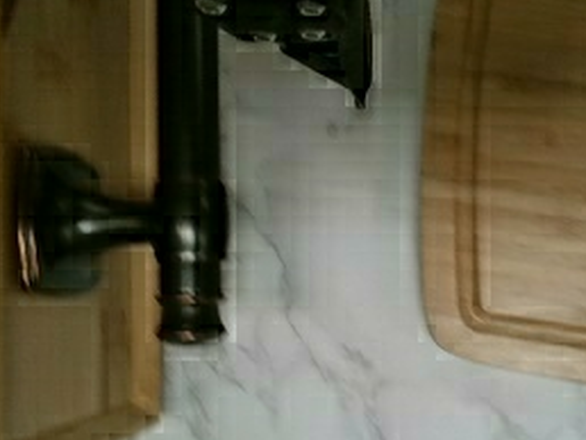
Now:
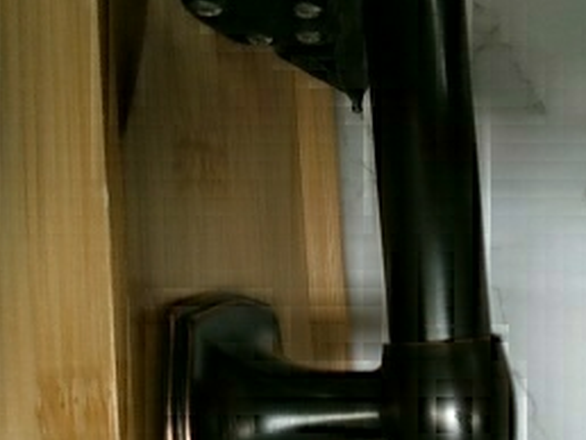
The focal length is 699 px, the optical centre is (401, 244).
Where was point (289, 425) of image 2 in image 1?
[96, 225]
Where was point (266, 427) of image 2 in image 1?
[80, 224]
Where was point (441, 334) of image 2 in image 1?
[188, 180]
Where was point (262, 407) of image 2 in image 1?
[78, 211]
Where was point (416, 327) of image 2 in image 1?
[173, 172]
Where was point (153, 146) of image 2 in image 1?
[22, 49]
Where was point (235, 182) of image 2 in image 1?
[75, 84]
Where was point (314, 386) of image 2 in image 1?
[111, 203]
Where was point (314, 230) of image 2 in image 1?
[136, 132]
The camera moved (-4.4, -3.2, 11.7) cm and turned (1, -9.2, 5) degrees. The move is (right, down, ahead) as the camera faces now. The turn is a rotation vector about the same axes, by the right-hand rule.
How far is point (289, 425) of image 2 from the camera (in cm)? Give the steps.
In image 1: (96, 225)
Lens distortion: small
With the camera's turn undone = (96, 225) rotated by (-1, 9.2, -5) degrees = (222, 258)
Shift in y = 258 − 425 = -167 px
Pixels from centre = 258 − 244 = 14 px
Depth = (focal length × move down − pixels from centre × move ahead) / shift = (699 × (-3.2) − 14 × 11.7) / (-167) = (-2236.8 − 163.8) / (-167) = -2400.6 / (-167) = 14.4 cm
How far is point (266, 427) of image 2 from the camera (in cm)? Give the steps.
In image 1: (80, 224)
Lens distortion: small
With the camera's turn undone = (80, 224) rotated by (-1, 9.2, -5) degrees = (208, 259)
Shift in y = 259 − 427 = -168 px
Pixels from centre = 259 − 244 = 15 px
Depth = (focal length × move down − pixels from centre × move ahead) / shift = (699 × (-3.2) − 15 × 11.7) / (-168) = (-2236.8 − 175.5) / (-168) = -2412.3 / (-168) = 14.4 cm
